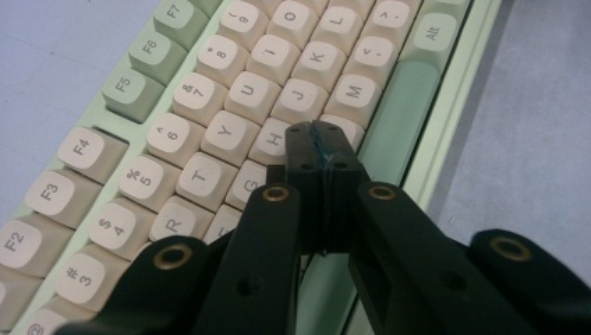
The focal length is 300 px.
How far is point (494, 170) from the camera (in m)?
0.124
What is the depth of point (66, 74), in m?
0.178
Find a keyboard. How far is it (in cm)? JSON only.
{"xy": [209, 119], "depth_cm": 11.7}
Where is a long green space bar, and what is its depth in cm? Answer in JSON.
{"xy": [395, 110], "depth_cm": 10.9}
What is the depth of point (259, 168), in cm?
10.7
